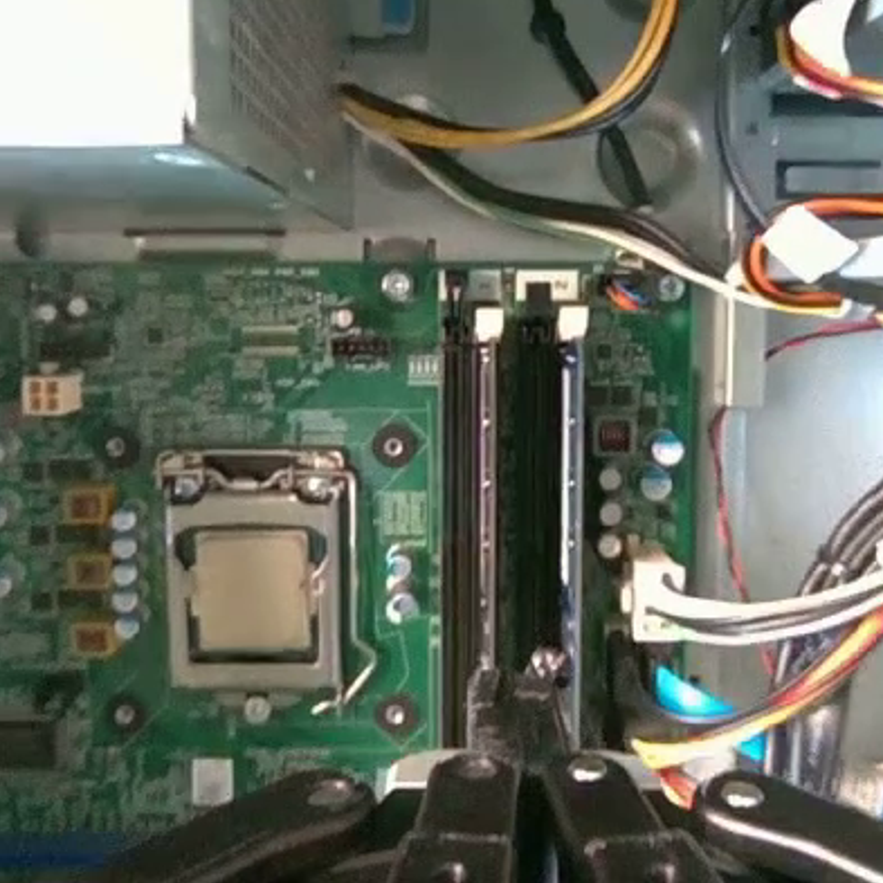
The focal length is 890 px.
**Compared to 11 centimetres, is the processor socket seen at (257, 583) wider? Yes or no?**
No.

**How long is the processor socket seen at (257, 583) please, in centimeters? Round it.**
7 centimetres.

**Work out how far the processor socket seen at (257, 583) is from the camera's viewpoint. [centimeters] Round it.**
24 centimetres.

